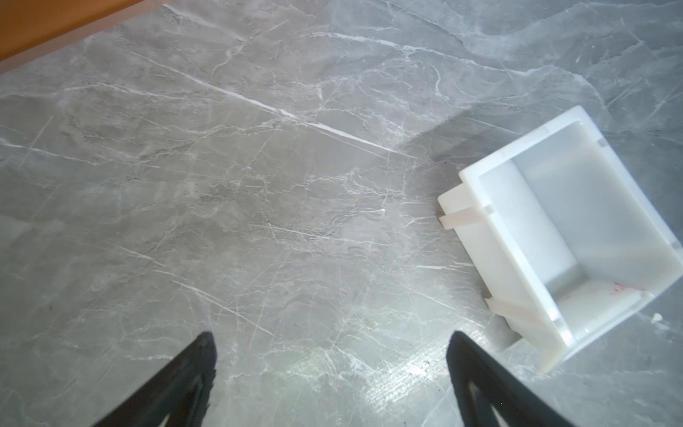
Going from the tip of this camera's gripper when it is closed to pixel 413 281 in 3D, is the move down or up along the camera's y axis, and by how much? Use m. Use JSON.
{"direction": "down", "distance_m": 0.021}

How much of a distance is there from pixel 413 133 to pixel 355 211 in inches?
4.44

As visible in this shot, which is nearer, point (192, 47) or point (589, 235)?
point (589, 235)

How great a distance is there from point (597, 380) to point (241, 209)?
401 millimetres

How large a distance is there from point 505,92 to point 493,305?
235mm

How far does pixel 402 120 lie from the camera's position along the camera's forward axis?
0.939 feet

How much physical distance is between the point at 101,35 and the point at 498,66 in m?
0.505

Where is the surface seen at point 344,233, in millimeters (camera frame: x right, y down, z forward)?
(10, 25, 264)

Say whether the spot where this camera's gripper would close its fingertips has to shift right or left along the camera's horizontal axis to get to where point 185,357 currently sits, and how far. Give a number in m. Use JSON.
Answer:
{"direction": "left", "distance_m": 0.047}

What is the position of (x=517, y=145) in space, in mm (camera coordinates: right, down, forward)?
(153, -51, 200)

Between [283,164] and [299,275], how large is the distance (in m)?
0.119

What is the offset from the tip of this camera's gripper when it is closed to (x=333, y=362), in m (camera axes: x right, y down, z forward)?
(-0.001, 0.093, 0.148)

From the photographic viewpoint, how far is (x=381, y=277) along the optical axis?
256 mm

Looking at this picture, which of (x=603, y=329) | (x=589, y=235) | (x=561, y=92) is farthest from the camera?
(x=561, y=92)

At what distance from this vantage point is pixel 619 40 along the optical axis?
0.999 ft

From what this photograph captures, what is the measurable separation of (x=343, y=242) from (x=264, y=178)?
4.43 inches

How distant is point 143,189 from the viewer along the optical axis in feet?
0.894

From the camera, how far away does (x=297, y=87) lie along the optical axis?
29.3cm

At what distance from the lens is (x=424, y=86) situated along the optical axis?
294 mm

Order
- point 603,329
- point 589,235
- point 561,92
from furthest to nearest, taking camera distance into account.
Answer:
point 561,92 → point 589,235 → point 603,329

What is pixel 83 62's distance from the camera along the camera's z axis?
300 millimetres

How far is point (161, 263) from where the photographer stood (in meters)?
0.259

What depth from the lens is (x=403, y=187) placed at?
27.2 centimetres

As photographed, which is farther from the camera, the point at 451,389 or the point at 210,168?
the point at 210,168

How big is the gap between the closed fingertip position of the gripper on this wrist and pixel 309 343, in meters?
0.171

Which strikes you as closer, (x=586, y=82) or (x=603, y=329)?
(x=603, y=329)

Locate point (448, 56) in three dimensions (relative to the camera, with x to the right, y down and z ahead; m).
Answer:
(0.142, -0.181, 0.301)
